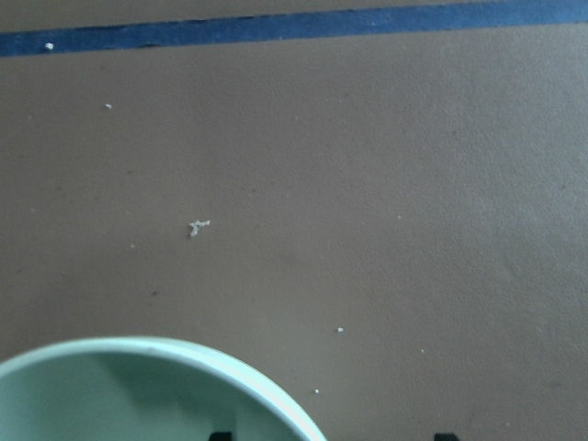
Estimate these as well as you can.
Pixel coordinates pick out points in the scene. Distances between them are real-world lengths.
Q: The spot at pixel column 126, row 410 to the spot at pixel column 32, row 185, how far? Use a full sentence.
A: The vector from the spot at pixel column 126, row 410 to the spot at pixel column 32, row 185 has a length of 0.095 m.
Q: The spot at pixel column 307, row 20 is how far from the spot at pixel column 409, row 53? Use a full sentence.
A: The distance from the spot at pixel column 409, row 53 to the spot at pixel column 307, row 20 is 0.041 m.
Q: What's the depth to the spot at pixel column 449, row 360? Use a full sentence.
A: The spot at pixel column 449, row 360 appears at a camera distance of 0.156 m.
Q: Which one is deeper in the image, the spot at pixel column 126, row 410 or the spot at pixel column 32, row 185? Use a full sentence.
A: Between the spot at pixel column 32, row 185 and the spot at pixel column 126, row 410, the more distant from the lens is the spot at pixel column 32, row 185.
Q: Find the depth of the spot at pixel column 519, row 123. Use a full sentence.
A: Measured from the camera, the spot at pixel column 519, row 123 is 0.158 m away.
Q: Tell me how far into the scene the spot at pixel column 431, row 173 sits, measured from the camera. Use a full sentence.
A: The spot at pixel column 431, row 173 sits 0.160 m from the camera.
